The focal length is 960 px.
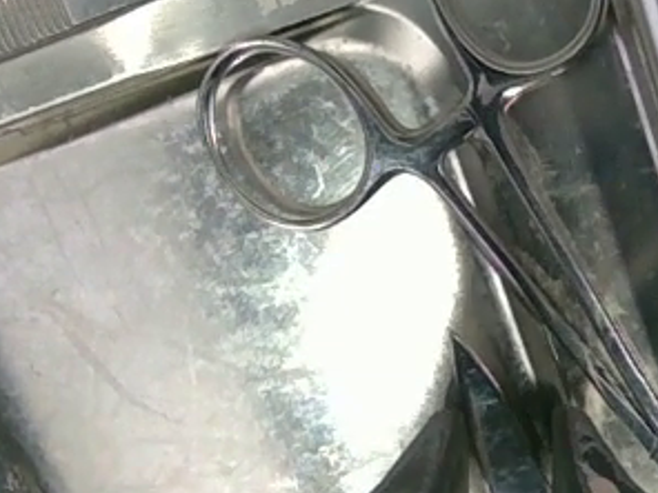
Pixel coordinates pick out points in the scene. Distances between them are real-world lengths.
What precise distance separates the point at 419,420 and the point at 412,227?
1.35 inches

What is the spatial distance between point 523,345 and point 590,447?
1.64 inches

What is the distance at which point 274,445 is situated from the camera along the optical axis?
0.565ft

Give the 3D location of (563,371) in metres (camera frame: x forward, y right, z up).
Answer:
(0.157, 0.039, -0.021)

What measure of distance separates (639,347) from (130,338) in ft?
0.287

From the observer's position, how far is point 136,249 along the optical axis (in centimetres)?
17.0

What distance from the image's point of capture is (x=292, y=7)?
152mm

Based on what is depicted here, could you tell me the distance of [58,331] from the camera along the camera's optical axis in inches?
7.01

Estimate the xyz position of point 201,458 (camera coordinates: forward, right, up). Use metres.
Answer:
(0.177, -0.022, -0.038)

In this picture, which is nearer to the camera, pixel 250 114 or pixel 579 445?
pixel 579 445

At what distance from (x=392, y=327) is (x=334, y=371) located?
1.3 cm

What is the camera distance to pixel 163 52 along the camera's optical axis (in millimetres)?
159

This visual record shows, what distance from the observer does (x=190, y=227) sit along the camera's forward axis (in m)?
0.167

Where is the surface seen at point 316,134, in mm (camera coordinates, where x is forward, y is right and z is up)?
(157, -1, 18)

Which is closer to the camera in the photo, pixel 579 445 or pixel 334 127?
pixel 579 445

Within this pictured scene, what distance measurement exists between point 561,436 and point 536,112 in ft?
0.171

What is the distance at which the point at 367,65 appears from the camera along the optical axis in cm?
15.2

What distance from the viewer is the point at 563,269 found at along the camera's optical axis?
153mm

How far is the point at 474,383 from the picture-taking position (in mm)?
162

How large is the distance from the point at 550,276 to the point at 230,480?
0.069 m
